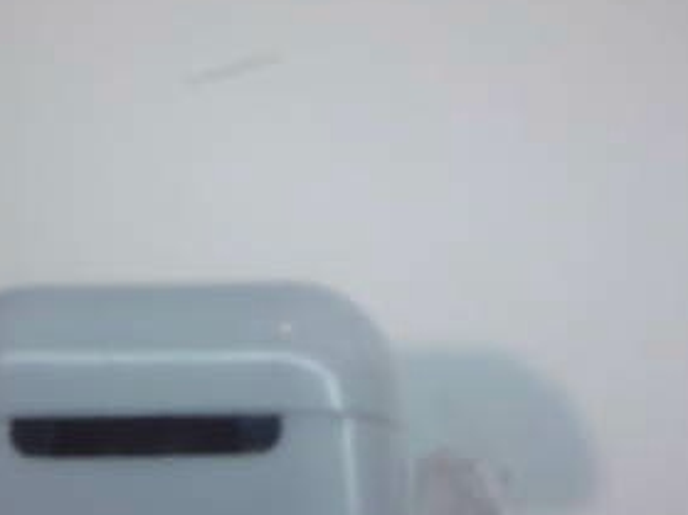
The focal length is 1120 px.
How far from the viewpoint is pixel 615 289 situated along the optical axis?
0.237 m

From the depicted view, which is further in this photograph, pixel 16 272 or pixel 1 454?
pixel 16 272

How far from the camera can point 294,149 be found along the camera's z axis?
9.77 inches

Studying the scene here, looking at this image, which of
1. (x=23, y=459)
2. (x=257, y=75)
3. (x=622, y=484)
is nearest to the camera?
(x=23, y=459)

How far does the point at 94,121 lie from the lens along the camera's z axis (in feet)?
0.823

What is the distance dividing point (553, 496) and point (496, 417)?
1.8 cm

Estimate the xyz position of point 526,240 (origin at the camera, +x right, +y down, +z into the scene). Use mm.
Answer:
(38, -4, 241)

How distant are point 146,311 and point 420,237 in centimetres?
14.5

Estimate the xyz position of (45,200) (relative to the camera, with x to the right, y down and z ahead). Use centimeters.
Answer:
(-6.6, -1.2, 24.4)

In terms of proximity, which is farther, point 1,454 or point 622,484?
point 622,484

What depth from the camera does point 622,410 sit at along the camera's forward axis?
22.8 cm

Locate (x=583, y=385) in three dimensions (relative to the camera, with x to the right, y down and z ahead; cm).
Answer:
(4.7, 2.5, 23.0)

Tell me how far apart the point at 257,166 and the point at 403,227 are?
0.115 feet

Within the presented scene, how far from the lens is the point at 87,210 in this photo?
243 mm

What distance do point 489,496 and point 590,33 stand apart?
4.24 inches

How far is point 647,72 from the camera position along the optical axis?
0.255m

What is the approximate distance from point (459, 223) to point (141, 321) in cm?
15.1

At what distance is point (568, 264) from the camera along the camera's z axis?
23.9 cm

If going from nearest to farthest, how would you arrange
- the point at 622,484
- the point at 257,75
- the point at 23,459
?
1. the point at 23,459
2. the point at 622,484
3. the point at 257,75

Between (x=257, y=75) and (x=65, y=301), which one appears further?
(x=257, y=75)

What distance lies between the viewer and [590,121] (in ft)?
0.823

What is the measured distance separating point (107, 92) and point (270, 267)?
0.190ft

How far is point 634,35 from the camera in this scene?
0.259 metres
